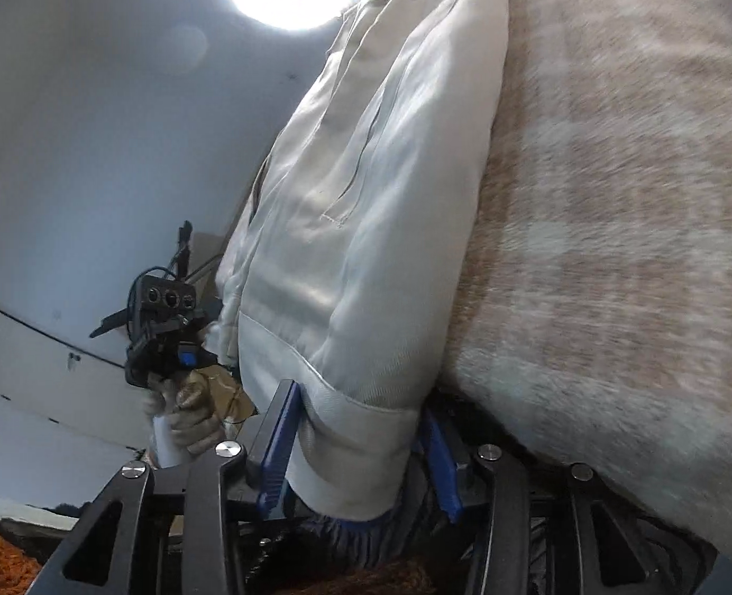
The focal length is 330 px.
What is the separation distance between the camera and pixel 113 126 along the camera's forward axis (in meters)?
1.777

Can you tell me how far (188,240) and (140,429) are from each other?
180.2 centimetres

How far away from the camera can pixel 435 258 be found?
10.5 cm

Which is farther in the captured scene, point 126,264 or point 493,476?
point 126,264

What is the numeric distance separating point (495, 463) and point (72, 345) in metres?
3.145

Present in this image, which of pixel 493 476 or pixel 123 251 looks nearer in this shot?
pixel 493 476

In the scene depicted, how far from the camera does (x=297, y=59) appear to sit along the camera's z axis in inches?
75.39

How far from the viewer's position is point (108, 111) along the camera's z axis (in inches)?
67.39

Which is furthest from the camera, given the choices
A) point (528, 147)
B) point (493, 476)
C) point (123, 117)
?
point (123, 117)

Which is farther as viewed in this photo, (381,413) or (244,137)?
(244,137)

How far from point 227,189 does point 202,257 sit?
0.589 m

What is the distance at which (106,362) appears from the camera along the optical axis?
2.121m

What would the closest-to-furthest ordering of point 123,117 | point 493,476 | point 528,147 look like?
point 493,476 < point 528,147 < point 123,117

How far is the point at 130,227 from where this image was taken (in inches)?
81.23

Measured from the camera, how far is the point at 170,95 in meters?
1.951

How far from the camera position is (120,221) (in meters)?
2.010

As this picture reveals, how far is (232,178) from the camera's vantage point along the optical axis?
96.25 inches

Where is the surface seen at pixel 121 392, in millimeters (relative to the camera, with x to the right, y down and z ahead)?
(-2138, 823, 2222)

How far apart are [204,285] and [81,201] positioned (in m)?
1.316

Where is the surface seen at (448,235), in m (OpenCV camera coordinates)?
(0.027, -0.020, 0.105)

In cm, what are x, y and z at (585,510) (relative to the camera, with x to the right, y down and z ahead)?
(5.5, 5.2, 5.5)

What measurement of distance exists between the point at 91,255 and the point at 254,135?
1685 mm
